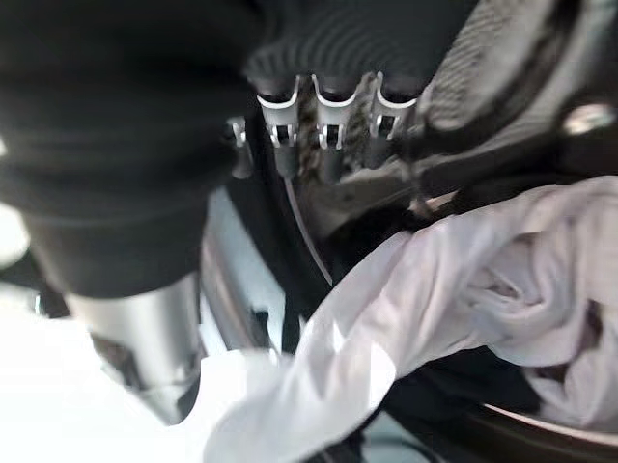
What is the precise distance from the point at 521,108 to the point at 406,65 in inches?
6.11

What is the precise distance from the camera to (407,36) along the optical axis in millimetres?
62

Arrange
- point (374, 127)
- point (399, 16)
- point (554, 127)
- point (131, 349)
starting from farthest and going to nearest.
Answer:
point (554, 127), point (374, 127), point (131, 349), point (399, 16)

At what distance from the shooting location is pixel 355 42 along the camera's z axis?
0.061 m

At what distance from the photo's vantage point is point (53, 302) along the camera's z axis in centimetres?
14.7

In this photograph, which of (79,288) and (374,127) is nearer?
(79,288)

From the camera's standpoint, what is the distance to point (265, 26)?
2.10 inches

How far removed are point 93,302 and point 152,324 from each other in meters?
0.014

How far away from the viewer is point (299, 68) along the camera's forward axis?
0.215ft

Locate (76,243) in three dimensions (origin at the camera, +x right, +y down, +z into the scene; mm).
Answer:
(-43, -1, 61)

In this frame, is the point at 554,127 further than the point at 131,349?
Yes

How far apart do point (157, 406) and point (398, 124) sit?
13.2cm

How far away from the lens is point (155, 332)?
0.260 feet

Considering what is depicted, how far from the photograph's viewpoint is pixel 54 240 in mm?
60

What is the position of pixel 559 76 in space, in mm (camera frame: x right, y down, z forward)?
(147, -94, 167)

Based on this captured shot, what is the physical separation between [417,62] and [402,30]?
0.42 inches

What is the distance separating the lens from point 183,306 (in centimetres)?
8.0
